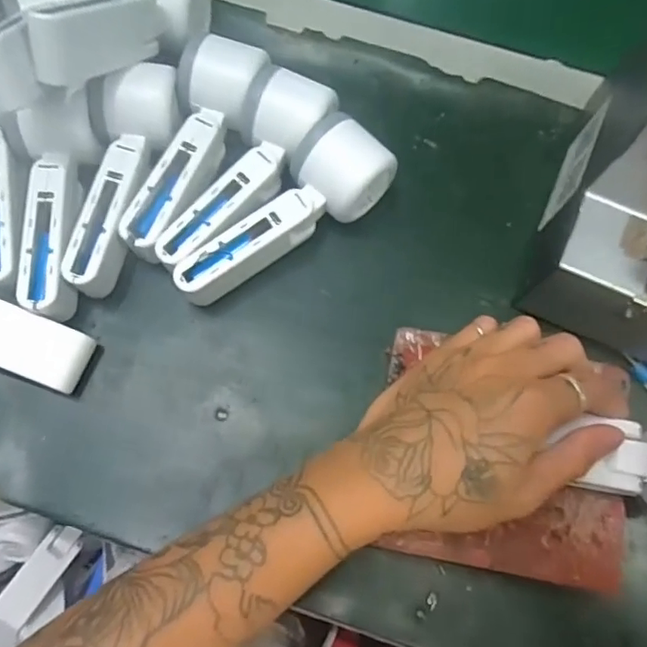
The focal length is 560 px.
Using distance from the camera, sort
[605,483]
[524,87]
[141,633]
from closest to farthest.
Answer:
[141,633] < [605,483] < [524,87]

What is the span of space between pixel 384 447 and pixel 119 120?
0.281 metres

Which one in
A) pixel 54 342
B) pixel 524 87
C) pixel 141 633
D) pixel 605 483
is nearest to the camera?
pixel 141 633

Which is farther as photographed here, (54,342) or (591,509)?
(54,342)

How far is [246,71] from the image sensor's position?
39.6 cm

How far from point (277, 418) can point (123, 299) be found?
138mm

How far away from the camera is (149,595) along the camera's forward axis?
0.882 ft

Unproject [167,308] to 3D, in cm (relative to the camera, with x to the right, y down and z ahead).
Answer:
(-10.8, -1.0, 39.1)

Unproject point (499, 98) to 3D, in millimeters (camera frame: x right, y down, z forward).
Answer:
(138, -177, 444)

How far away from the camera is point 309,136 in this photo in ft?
1.229

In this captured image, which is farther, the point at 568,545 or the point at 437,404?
the point at 568,545

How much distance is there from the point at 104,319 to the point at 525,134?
0.344 m

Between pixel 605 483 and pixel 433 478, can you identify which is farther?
pixel 605 483

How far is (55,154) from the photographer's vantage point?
15.13 inches

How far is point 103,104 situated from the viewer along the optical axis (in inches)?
14.94

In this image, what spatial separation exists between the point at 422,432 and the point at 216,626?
0.133 m

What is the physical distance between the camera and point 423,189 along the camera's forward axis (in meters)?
0.427

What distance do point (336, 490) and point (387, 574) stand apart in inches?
4.08

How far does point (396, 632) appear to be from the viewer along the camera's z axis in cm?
33.7

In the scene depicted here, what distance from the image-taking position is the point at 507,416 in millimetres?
269

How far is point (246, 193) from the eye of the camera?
37.5 centimetres

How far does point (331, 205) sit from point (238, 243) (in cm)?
6.9

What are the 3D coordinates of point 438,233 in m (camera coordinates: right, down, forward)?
(0.085, -0.067, 0.416)
